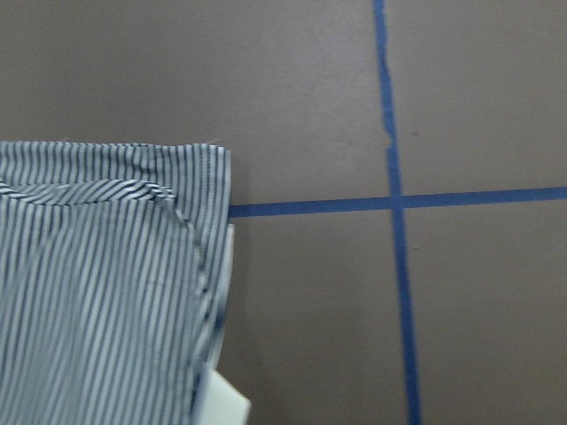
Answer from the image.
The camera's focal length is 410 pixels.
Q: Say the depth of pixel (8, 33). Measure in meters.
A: I'd estimate 0.352 meters.
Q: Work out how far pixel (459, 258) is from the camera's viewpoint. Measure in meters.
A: It's about 0.317 meters away.
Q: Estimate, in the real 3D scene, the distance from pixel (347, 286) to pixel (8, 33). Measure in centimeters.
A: roughly 35.9 centimeters
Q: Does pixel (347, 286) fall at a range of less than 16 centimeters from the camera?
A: no
